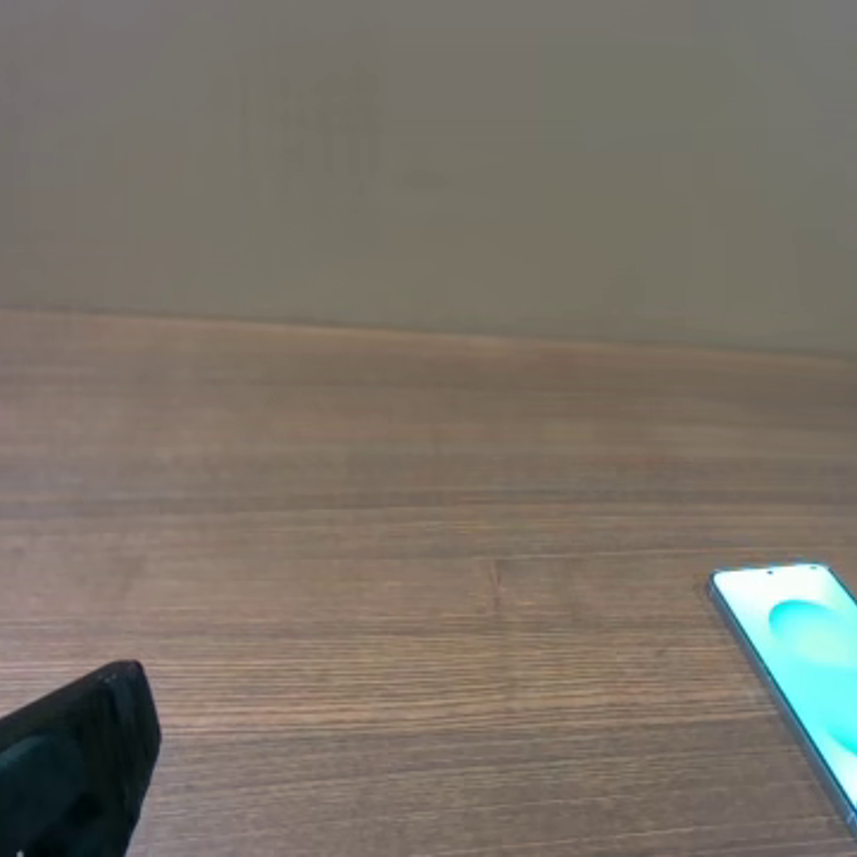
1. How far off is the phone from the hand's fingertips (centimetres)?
28.6
